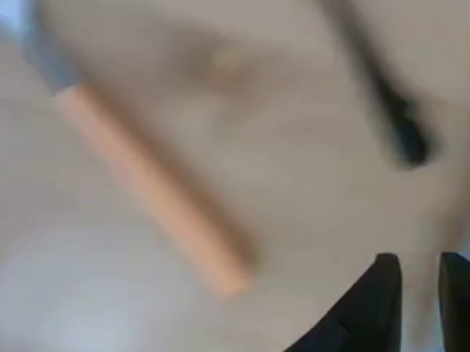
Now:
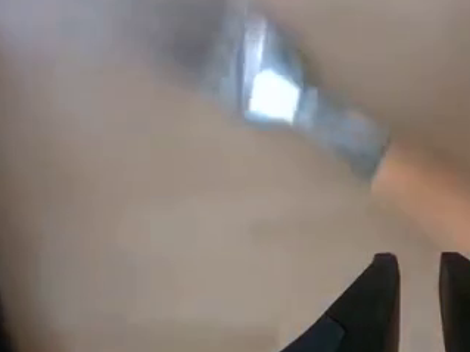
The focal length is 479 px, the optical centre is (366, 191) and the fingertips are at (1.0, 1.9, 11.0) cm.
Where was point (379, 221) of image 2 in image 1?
[58, 124]
